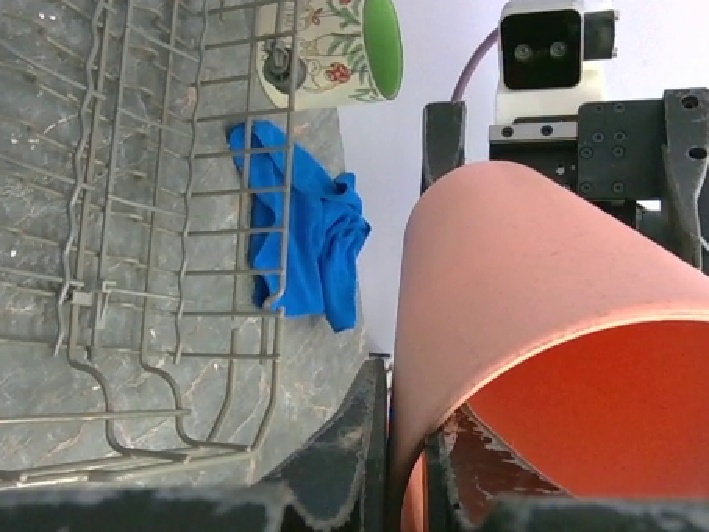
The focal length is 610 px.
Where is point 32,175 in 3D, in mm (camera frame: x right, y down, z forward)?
(-179, -50, 359)

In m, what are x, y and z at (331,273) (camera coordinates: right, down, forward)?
(-0.023, 0.009, 0.668)

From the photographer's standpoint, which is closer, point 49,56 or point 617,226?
point 617,226

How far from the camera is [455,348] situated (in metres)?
0.103

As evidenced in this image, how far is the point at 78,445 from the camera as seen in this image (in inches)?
15.16

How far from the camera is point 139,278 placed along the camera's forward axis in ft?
1.423

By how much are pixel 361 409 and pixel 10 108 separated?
0.325m

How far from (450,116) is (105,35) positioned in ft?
0.782

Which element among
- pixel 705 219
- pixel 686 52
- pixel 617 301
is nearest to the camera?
pixel 617 301

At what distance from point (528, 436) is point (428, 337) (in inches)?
2.54

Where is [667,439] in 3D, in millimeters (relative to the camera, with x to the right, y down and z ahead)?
(78, 43, 142)

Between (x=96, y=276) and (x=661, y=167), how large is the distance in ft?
1.090

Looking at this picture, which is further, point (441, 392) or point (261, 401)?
point (261, 401)

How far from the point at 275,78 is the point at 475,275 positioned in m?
0.380

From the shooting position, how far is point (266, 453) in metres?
0.578

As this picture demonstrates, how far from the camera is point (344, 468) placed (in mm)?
82

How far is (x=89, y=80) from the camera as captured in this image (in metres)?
0.388

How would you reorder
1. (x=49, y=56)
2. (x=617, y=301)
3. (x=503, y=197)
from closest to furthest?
(x=617, y=301) → (x=503, y=197) → (x=49, y=56)

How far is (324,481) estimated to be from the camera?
0.254ft

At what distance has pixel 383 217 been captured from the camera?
0.794m

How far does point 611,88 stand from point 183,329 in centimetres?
51.3

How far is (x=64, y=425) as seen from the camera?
377 millimetres
